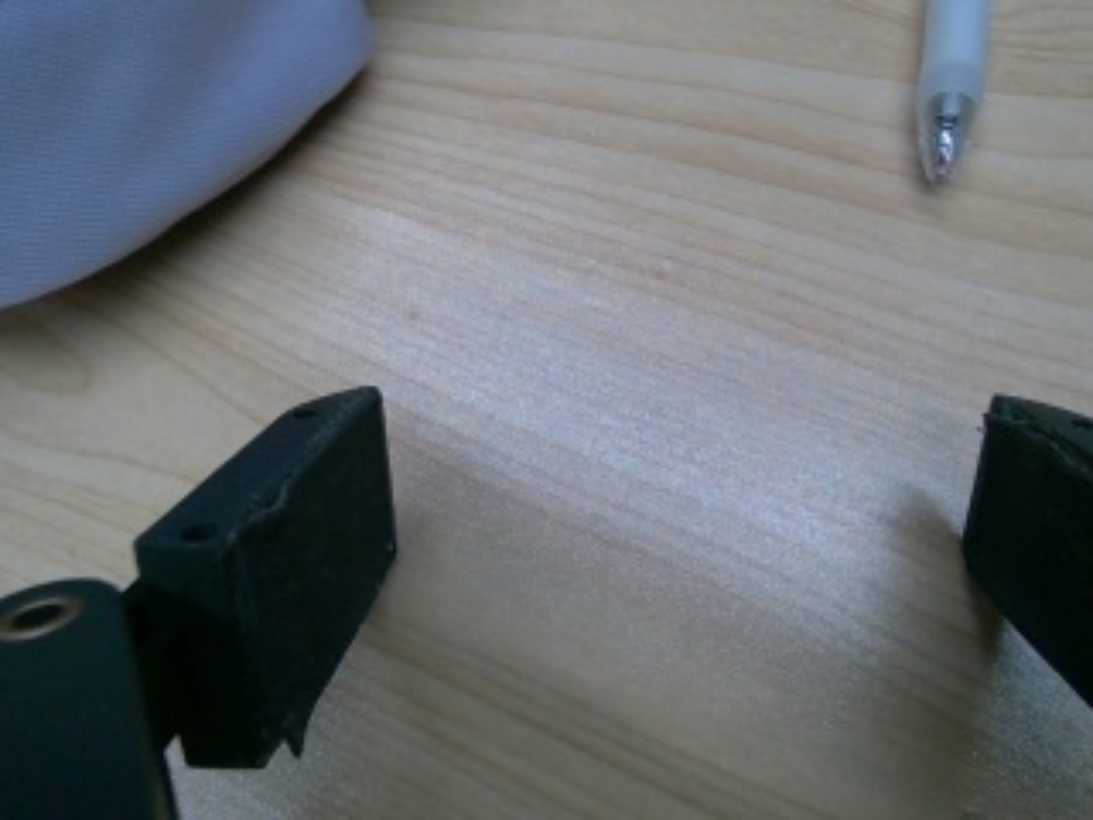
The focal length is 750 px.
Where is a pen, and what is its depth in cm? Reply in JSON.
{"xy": [958, 49], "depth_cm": 13.4}
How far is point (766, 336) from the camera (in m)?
0.12
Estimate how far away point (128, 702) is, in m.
0.05
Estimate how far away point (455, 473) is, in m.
0.11
